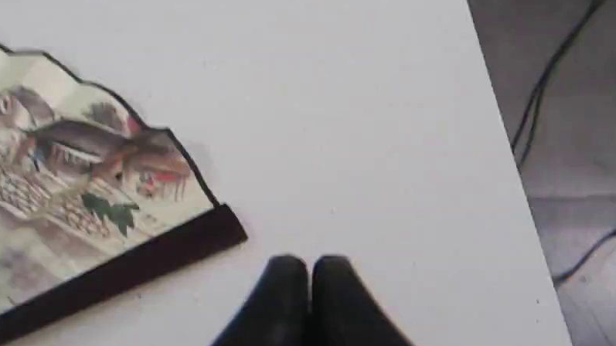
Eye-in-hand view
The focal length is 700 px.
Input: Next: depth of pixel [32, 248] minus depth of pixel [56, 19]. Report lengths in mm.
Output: approximately -95 millimetres
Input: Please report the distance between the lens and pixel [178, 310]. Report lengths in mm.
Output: approximately 422 millimetres
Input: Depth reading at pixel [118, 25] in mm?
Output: approximately 522 millimetres
